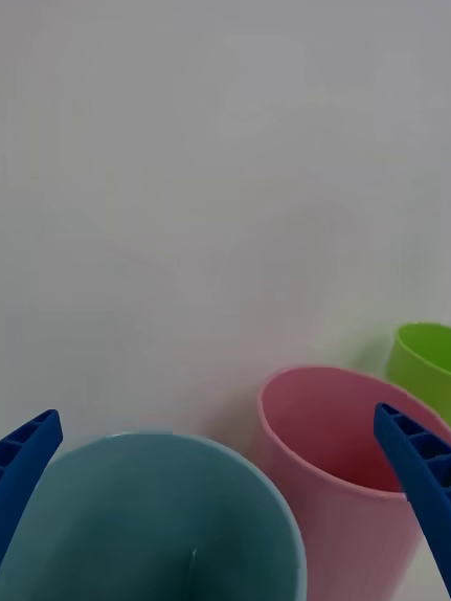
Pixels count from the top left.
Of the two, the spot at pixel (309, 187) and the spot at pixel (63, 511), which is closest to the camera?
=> The spot at pixel (63, 511).
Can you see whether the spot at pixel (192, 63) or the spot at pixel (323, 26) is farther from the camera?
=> The spot at pixel (323, 26).
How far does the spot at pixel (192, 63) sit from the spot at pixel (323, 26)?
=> Roughly 13.6 cm.
